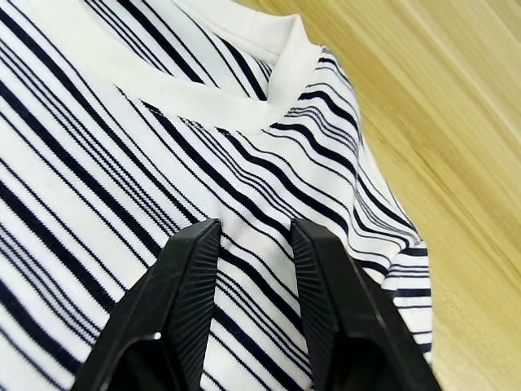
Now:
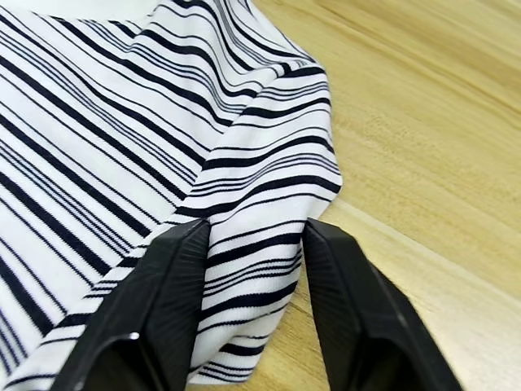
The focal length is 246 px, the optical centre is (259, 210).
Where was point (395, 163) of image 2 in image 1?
[459, 353]
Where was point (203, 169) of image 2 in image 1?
moved
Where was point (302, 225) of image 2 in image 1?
on the gripper
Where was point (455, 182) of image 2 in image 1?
[494, 374]
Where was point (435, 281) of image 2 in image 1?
out of view
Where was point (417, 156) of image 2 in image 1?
[474, 345]
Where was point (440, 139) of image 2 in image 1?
[490, 326]
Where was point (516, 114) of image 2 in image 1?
out of view
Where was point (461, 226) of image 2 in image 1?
out of view
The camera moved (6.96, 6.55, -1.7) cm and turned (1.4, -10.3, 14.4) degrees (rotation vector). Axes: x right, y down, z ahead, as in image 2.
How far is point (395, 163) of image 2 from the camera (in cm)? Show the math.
Same point in image 1: (459, 353)
Lens distortion: small
With the camera's turn undone = (459, 353) rotated by (-1.4, 10.3, -14.4) degrees = (590, 319)
Disparity in x = 590 - 395 = 195 px
Pixels from centre = 590 - 259 = 331 px
Depth = (focal length × move right - pixels from centre × move ahead) / disparity = (246 × 6.96 - 331 × (-1.7)) / 195 = (1712.16 - (-562.7)) / 195 = 2274.86 / 195 = 11.7 cm
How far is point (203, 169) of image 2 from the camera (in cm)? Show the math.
Same point in image 1: it moved, so can't triangulate
Estimated depth ≈ 10.5 cm
